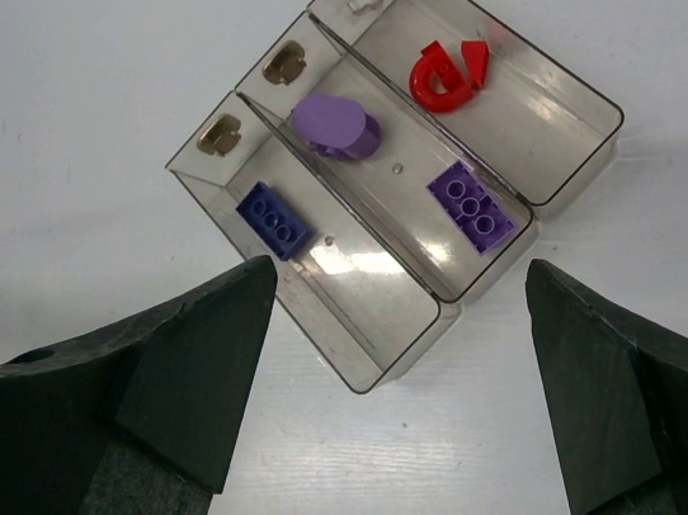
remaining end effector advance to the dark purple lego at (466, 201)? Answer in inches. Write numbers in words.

Six inches.

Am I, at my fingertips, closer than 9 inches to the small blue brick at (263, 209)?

No.

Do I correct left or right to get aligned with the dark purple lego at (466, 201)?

Right.

